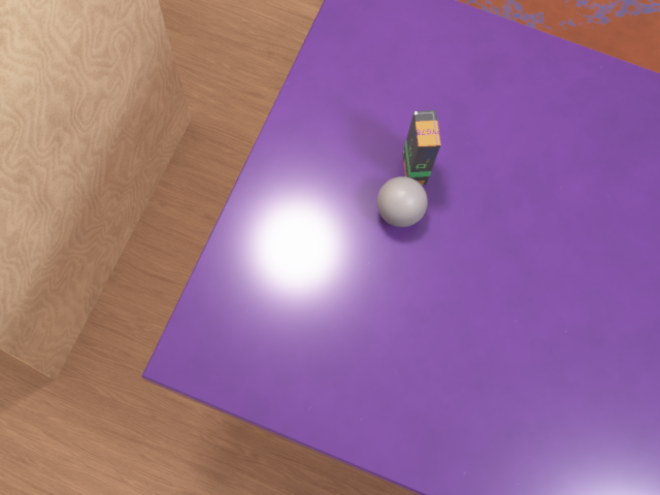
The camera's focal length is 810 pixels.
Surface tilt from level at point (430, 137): 0°
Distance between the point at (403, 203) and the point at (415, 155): 2.1 inches
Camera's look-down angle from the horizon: 71°
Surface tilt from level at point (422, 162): 90°
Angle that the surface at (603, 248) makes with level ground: 0°
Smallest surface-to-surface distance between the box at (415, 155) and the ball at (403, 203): 0.2 inches
